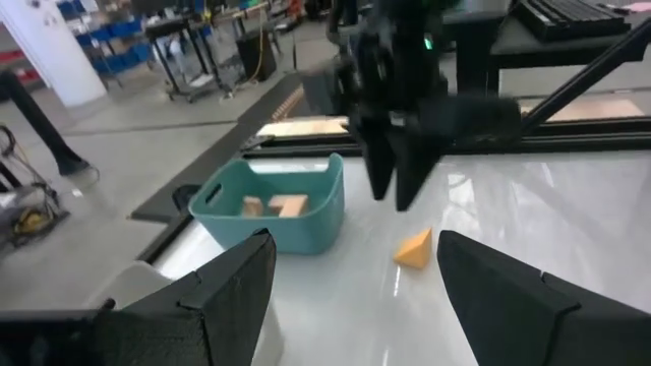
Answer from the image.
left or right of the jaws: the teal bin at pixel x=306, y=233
left
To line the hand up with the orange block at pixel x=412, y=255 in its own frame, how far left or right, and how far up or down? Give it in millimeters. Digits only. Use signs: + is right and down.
91, 161
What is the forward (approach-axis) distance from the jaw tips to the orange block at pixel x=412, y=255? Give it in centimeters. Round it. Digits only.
25
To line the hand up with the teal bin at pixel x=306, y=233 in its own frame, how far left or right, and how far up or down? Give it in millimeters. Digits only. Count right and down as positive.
-40, 148
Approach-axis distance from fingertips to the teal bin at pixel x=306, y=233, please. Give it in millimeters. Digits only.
284
